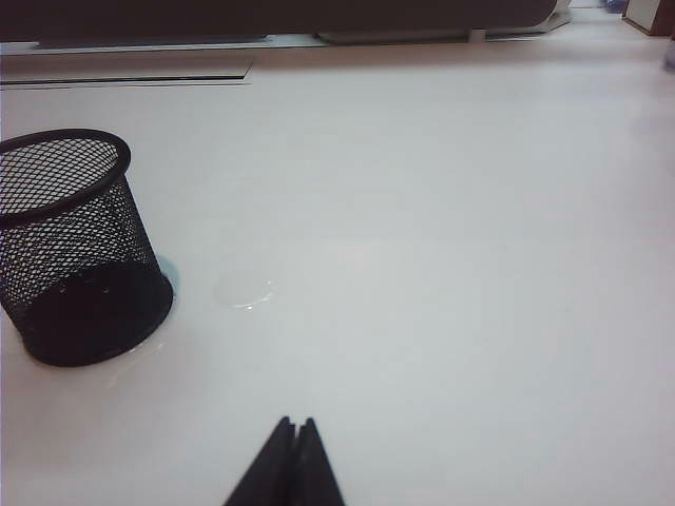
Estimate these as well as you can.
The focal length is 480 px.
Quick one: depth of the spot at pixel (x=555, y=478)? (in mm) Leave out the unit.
203
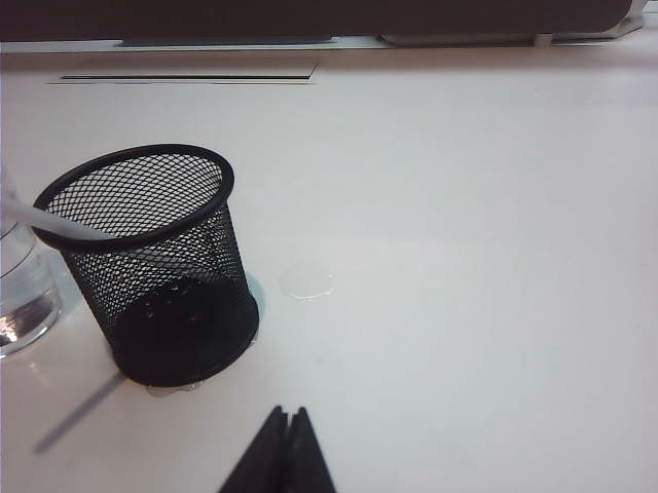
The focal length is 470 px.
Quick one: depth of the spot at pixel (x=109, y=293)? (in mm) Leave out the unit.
212
